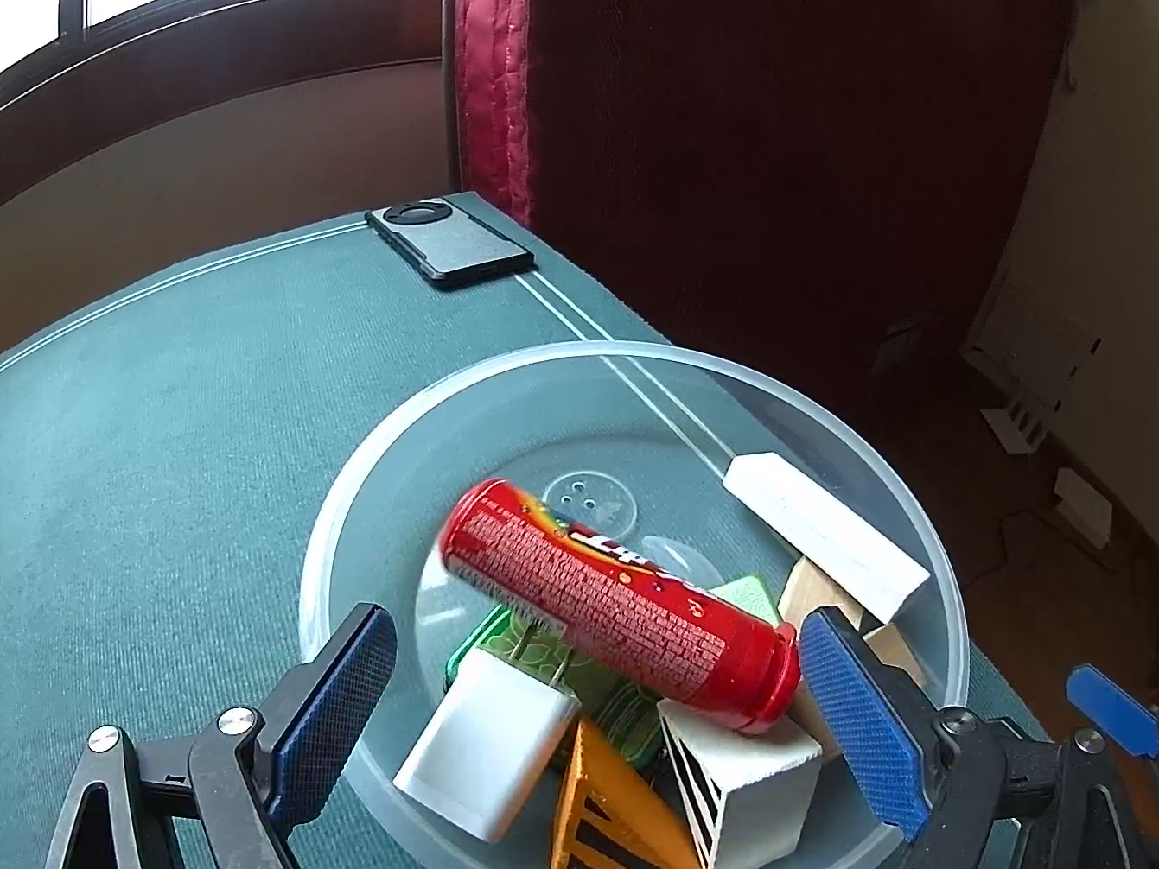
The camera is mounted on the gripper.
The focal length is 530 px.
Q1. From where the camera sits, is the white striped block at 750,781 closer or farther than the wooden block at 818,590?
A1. Closer.

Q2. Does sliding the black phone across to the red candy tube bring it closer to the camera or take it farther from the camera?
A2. Closer.

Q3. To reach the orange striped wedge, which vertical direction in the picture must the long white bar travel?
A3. Down.

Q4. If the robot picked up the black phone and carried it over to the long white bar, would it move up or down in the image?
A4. Down.

